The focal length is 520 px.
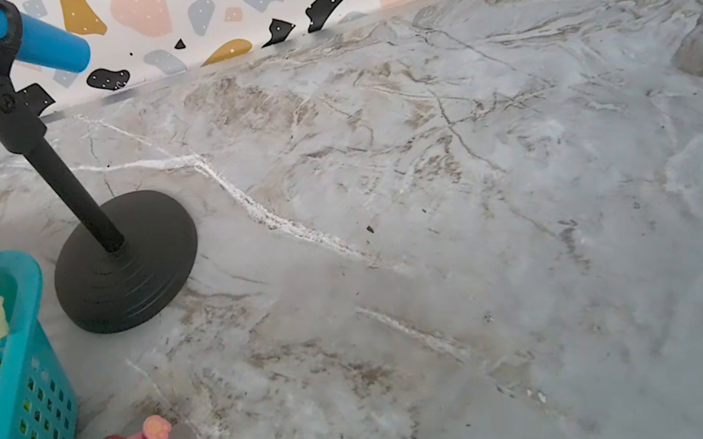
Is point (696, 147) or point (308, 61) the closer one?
point (696, 147)

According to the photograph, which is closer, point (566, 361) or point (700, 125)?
point (566, 361)

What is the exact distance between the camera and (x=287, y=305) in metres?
0.336

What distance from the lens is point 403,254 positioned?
1.136 feet

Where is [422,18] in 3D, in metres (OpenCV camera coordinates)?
(0.060, -0.173, 0.487)

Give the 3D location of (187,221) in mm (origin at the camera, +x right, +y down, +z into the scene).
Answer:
(-127, 1, 378)

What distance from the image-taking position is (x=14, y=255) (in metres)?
0.253

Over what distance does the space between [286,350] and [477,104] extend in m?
0.228

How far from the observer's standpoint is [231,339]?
32.7 centimetres

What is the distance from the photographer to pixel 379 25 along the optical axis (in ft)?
1.618

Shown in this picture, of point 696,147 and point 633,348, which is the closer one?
point 633,348

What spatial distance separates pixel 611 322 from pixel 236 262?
226mm

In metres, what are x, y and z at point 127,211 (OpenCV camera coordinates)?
(-0.178, -0.006, 0.381)

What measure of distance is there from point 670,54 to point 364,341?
0.297 metres

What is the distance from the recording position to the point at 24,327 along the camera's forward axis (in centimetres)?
22.5

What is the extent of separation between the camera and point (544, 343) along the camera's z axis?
0.303 meters

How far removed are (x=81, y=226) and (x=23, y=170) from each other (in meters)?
0.145

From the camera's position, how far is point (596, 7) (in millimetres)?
455

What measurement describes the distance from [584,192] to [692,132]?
3.08 inches

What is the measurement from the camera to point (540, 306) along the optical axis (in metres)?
0.315

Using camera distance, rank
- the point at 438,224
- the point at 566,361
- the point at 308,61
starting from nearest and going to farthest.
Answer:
the point at 566,361, the point at 438,224, the point at 308,61

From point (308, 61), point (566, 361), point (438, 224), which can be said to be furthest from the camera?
point (308, 61)

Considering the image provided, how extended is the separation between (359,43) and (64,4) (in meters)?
0.292
